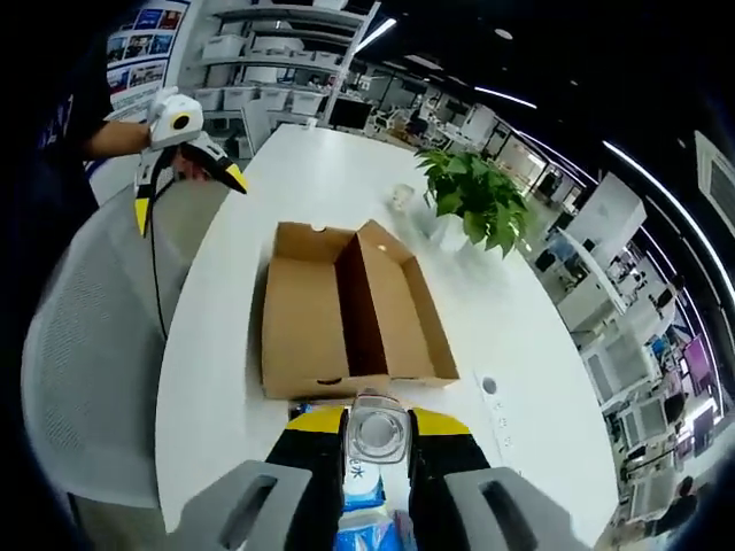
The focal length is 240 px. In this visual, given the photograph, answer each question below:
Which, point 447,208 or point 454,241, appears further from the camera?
point 454,241

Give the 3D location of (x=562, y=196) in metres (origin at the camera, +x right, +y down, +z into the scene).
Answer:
(4.589, -2.485, 4.396)

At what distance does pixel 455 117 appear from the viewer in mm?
4792

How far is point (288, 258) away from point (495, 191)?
0.524 metres

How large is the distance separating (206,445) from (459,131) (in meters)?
6.519

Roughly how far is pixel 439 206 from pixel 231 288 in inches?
18.95

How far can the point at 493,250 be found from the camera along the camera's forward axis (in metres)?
0.884

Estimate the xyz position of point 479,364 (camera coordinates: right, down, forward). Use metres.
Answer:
(0.217, 0.147, 0.476)

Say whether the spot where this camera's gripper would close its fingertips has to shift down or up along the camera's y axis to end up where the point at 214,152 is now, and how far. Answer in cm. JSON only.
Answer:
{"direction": "up", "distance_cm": 25.4}

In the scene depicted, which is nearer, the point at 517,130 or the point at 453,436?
the point at 453,436

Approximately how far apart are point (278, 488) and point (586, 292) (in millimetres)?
3277

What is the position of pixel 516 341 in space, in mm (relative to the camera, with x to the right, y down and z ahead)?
(373, 123, 574)

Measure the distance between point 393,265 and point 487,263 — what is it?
17.50 inches

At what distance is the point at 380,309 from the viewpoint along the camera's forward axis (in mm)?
364

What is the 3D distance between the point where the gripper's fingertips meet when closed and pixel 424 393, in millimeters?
293

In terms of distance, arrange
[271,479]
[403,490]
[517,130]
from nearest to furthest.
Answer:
[271,479] < [403,490] < [517,130]

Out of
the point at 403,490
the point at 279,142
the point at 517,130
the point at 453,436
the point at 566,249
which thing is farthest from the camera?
the point at 517,130

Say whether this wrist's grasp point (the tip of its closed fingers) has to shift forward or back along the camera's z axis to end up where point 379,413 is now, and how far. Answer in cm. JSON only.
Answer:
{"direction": "back", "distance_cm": 2.8}

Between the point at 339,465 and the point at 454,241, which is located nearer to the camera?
the point at 339,465

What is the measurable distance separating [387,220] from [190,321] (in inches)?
23.14

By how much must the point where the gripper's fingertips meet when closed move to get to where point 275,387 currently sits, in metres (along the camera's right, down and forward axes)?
(-0.132, 0.051, 0.122)

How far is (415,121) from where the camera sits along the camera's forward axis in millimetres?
4490

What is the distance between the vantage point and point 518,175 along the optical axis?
4.873 m

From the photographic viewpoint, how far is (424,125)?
4.543 metres

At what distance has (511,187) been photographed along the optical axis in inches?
20.84

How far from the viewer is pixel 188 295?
33.0 centimetres

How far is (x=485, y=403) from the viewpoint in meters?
0.415
